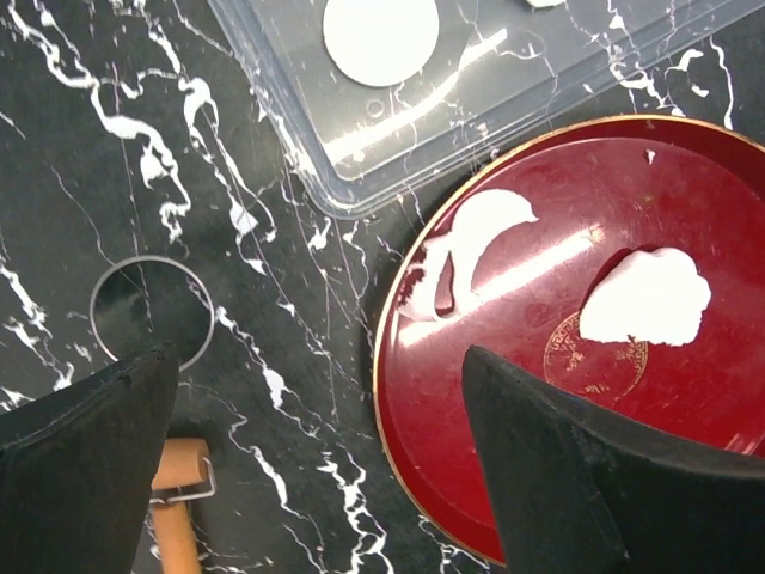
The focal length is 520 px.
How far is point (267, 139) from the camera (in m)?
0.307
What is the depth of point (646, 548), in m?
0.065
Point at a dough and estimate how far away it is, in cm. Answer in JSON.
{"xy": [381, 32], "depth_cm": 29.3}
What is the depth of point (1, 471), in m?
0.069
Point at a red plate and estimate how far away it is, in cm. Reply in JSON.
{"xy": [649, 182], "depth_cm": 31.6}
